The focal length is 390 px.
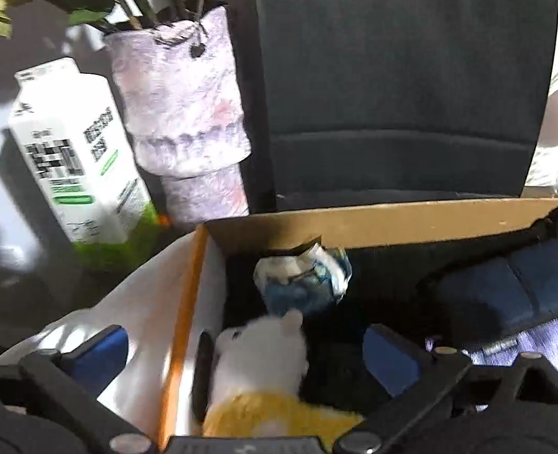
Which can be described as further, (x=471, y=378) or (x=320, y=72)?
(x=320, y=72)

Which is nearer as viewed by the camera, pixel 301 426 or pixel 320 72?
pixel 301 426

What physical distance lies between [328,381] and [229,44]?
0.911 feet

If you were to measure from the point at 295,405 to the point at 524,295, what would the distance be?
183 mm

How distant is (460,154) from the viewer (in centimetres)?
33.0

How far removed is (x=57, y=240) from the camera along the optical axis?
2.145 ft

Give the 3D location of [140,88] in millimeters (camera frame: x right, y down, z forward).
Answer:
(-116, -119, 308)

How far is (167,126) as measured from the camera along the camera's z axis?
32.7 centimetres

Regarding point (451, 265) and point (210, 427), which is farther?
point (451, 265)

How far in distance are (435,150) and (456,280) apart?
12.3 centimetres

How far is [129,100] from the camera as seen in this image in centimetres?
32.6

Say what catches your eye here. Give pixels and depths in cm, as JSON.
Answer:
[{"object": "navy zip case", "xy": [515, 291], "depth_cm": 25.1}, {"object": "milk carton", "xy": [83, 180], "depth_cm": 31.9}, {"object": "black paper bag", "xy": [399, 59], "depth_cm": 29.0}, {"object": "orange cardboard box", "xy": [188, 301], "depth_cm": 25.5}, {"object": "crumpled blue-and-white packet", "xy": [301, 275], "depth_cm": 28.8}]

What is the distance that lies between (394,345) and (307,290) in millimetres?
163

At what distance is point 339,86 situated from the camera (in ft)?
1.018

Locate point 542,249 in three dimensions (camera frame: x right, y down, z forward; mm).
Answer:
(215, 17, 267)

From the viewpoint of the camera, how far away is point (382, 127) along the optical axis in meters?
0.330

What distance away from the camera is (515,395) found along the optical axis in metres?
0.072

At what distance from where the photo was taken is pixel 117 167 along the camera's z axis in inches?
13.91
